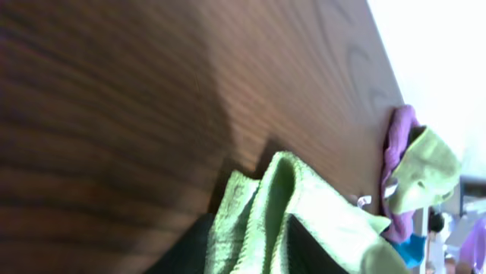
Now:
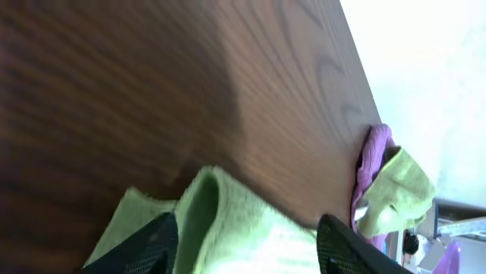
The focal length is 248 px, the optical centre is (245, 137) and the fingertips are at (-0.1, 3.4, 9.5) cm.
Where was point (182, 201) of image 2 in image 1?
[263, 180]
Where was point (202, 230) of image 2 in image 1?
[283, 201]
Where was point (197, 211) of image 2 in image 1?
[277, 187]
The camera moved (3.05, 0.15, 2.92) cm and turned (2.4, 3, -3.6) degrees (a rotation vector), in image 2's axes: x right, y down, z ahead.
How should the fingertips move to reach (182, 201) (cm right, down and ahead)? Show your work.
Same point in image 1: (263, 180)
Lens distortion: small
With the camera's turn undone = (263, 180) rotated by (-2.4, -3, 3.6) degrees = (247, 191)
Parallax in x = 247 - 182 = 65 px
Pixels from centre = 247 - 245 = 2 px
Depth = (focal length * move right - pixels from centre * move ahead) / parallax = (248 * 3.05 - 2 * 2.92) / 65 = (756.4 - 5.84) / 65 = 750.56 / 65 = 11.5 cm
Right of the camera = (x - centre x) * depth / focal length = (182 - 245) * 11.5 / 248 = -2.9 cm
Down from the camera = (y - centre y) * depth / focal length = (201 - 137) * 11.5 / 248 = 3.0 cm
Offset = (right, down, depth) - fingertips = (-2.9, 3.0, 11.5) - (-0.1, 3.4, 9.5) = (-2.8, -0.4, 2.0) cm
Between the fingers? no
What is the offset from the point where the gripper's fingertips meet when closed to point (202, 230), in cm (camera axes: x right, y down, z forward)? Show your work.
Same point in image 1: (283, 201)
Lens distortion: small
With the camera's turn undone = (283, 201) rotated by (-2.4, -3, 3.6) degrees = (266, 214)
Parallax in x = 266 - 202 = 64 px
Pixels from centre = 266 - 245 = 21 px
Depth = (focal length * move right - pixels from centre * move ahead) / parallax = (248 * 3.05 - 21 * 2.92) / 64 = (756.4 - 61.32) / 64 = 695.08 / 64 = 10.9 cm
Right of the camera = (x - centre x) * depth / focal length = (202 - 245) * 10.9 / 248 = -1.9 cm
Down from the camera = (y - centre y) * depth / focal length = (230 - 137) * 10.9 / 248 = 4.1 cm
Offset = (right, down, depth) - fingertips = (-1.9, 4.1, 10.9) - (-0.1, 3.4, 9.5) = (-1.8, 0.7, 1.4) cm
Between the fingers? maybe
